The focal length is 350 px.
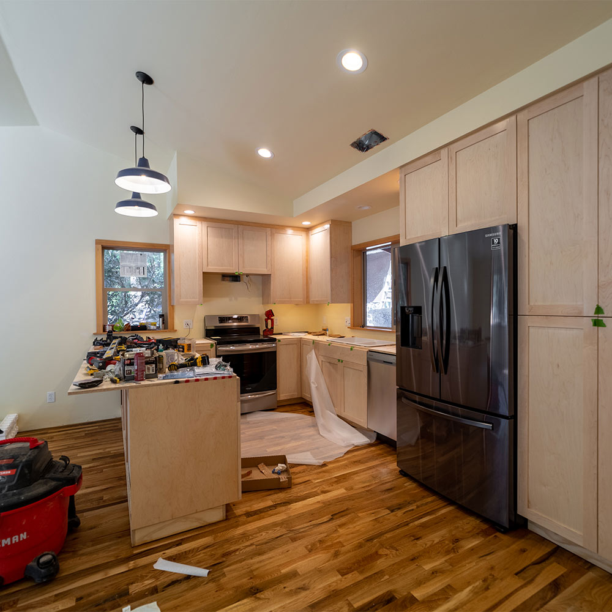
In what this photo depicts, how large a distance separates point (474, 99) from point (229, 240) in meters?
3.03

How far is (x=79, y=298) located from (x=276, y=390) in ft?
8.41

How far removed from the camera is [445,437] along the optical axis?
93.0 inches

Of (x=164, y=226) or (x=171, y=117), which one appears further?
(x=164, y=226)

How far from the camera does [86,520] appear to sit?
2223 mm

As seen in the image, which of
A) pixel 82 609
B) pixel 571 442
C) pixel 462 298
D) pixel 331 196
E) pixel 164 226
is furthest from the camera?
pixel 164 226

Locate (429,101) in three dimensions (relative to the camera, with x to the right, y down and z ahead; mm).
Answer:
(843, -1393, 2369)

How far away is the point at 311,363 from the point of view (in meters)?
4.17

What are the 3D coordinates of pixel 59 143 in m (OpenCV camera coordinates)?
(-2.78, -1.84, 3.93)

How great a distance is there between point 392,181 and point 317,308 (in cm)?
262

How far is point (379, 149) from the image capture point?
296 centimetres

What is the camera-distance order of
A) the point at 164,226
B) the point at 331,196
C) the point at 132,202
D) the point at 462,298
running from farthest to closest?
the point at 164,226 > the point at 331,196 > the point at 132,202 > the point at 462,298

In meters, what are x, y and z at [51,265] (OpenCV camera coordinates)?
(-2.85, -0.45, 3.90)

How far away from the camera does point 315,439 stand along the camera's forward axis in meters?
3.46

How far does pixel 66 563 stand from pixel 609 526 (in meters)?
2.77

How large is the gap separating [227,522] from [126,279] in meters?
3.21

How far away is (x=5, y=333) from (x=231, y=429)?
317 cm

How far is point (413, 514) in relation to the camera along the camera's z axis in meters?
2.24

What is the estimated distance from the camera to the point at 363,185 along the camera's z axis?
3.21 m

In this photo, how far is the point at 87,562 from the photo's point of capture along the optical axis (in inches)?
72.9

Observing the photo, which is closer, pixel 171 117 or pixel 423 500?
pixel 423 500

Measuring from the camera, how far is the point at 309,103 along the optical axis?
267cm

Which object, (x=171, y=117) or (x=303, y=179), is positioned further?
(x=303, y=179)
